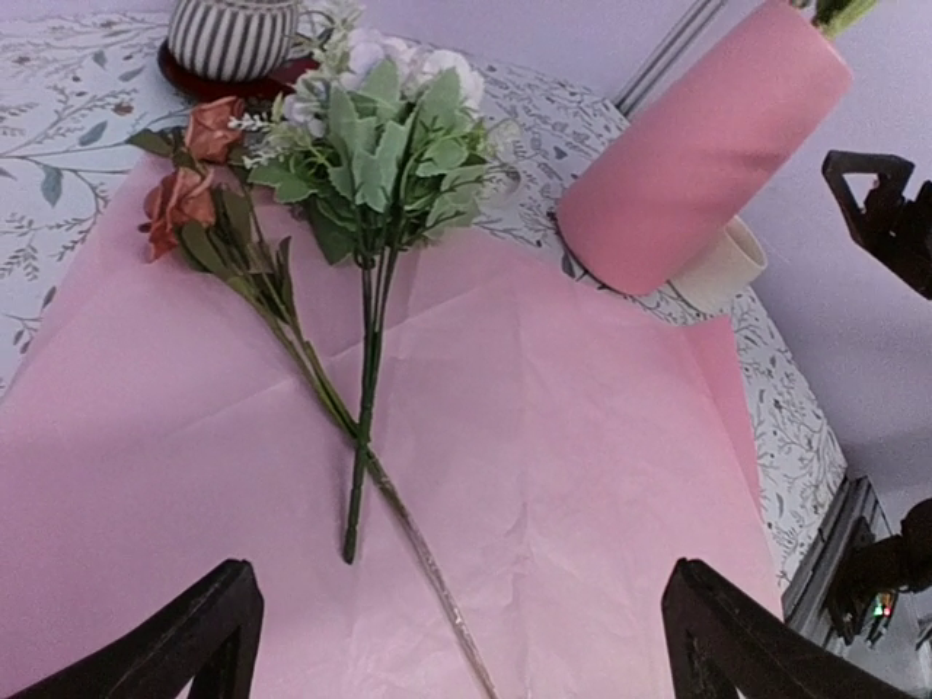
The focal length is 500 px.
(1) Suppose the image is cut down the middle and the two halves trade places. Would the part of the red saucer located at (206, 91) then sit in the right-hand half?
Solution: yes
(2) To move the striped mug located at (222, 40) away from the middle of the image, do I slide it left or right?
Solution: left
